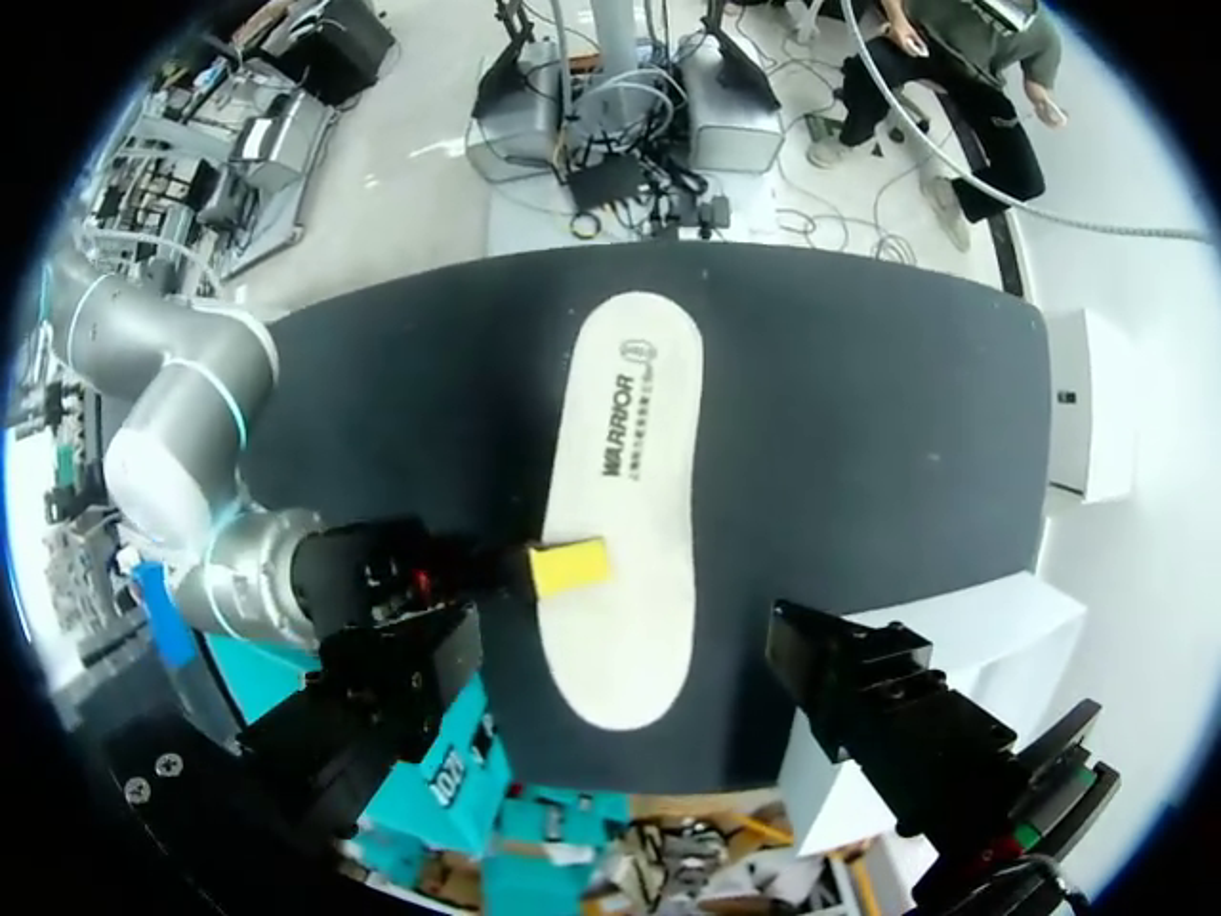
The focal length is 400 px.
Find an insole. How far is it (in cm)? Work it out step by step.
Position in the image: (620, 634)
Opposite edges: (547, 507), (692, 514)
Apparent size = sqrt((692 - 547)^2 + (514 - 507)^2) = 145 px
Real size: about 7.3 cm
Distance = focal length * real size / apparent size = 400 * 7.3 / 145 = 20.1 cm
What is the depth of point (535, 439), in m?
0.366
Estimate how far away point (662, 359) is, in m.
0.195
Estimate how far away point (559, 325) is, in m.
0.348
